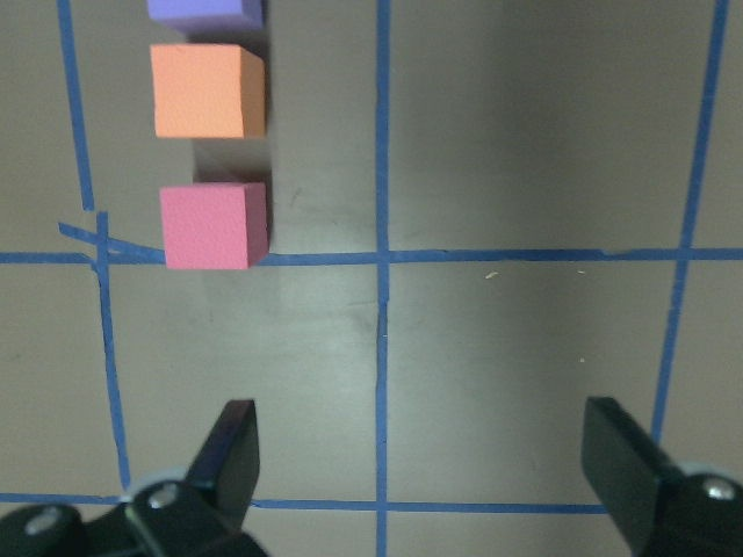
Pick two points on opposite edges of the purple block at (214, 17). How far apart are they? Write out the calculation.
True span ≈ 7.3 cm
Edge pixels: (150, 17), (261, 17)
Apparent span = 261 − 150 = 111 px
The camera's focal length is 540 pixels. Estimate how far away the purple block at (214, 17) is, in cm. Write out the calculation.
Distance = focal length × true span / apparent span = 540 × 7.3 / 111 = 35.5 cm
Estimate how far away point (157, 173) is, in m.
0.431
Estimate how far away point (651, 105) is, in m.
0.404
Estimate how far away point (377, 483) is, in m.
0.499
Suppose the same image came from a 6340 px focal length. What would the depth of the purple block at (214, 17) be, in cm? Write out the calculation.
Distance = focal length × true span / apparent span = 6340 × 7.3 / 111 = 417.0 cm
